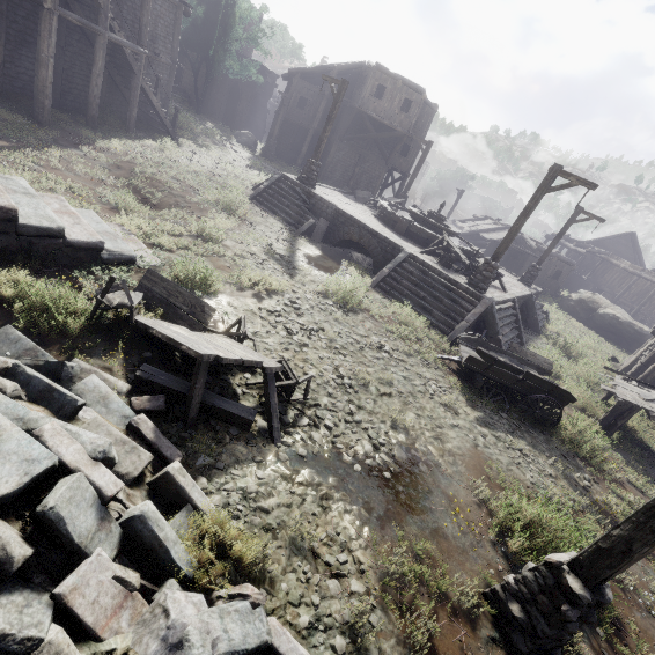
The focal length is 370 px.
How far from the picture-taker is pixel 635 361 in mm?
18547

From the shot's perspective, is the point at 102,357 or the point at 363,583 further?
the point at 102,357

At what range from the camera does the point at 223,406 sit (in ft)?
18.3

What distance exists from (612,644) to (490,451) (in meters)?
3.41

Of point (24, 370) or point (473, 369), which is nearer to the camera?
point (24, 370)

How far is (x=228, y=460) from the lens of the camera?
511 centimetres

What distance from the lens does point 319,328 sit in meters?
9.68

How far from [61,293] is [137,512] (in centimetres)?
446

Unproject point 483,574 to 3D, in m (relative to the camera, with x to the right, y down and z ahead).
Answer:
(2.22, 3.53, 5.26)

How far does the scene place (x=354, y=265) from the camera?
49.6 ft

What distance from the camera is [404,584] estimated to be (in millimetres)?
4650

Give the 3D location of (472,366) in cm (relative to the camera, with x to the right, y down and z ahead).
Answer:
(403, 108, 1034)

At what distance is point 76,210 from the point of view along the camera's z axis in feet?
29.3

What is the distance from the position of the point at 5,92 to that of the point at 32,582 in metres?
20.0

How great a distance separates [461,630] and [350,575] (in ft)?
4.98

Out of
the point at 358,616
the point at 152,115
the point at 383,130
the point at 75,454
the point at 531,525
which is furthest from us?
the point at 383,130

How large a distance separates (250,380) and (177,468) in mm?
2621

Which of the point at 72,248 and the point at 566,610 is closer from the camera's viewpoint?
the point at 566,610

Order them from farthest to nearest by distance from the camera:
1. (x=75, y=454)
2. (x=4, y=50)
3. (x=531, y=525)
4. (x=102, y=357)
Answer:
1. (x=4, y=50)
2. (x=531, y=525)
3. (x=102, y=357)
4. (x=75, y=454)

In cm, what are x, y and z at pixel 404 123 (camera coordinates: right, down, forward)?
(612, -1627, 2995)

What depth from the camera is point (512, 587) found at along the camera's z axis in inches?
185

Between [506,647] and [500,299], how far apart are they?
1205cm

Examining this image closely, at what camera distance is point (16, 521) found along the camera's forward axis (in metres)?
2.92
